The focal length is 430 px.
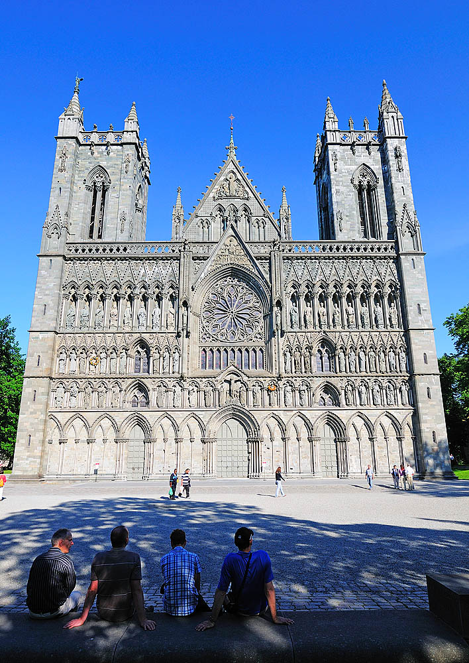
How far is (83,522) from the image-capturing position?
1351 cm

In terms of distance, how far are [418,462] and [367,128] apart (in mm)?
31698

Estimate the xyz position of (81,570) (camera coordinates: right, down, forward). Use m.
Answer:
(-2.96, 4.64, 8.31)

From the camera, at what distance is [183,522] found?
13.8 m

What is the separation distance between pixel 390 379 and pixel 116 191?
29298 mm

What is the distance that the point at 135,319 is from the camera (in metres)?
34.2

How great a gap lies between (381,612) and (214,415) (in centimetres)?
2771

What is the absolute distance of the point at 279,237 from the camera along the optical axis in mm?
37375

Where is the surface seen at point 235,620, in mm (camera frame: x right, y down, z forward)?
(10, 3047, 4512)

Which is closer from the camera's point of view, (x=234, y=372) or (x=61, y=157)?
(x=234, y=372)

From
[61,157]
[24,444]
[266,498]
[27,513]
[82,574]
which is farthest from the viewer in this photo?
[61,157]

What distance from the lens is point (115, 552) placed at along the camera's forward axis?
4891 millimetres

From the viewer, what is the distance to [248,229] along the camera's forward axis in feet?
125

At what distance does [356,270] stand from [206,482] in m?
20.7

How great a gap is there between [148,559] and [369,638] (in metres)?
6.55

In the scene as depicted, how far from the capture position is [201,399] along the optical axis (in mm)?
32406

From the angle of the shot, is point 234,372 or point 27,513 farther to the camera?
point 234,372

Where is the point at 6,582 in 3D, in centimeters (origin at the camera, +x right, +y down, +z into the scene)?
(-412, 455, 776)

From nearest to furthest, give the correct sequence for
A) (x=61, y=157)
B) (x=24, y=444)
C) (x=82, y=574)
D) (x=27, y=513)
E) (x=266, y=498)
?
(x=82, y=574) < (x=27, y=513) < (x=266, y=498) < (x=24, y=444) < (x=61, y=157)

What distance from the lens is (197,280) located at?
35.5m

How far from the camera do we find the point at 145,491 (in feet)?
79.5

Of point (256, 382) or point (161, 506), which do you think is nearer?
point (161, 506)

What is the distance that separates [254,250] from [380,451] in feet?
62.1
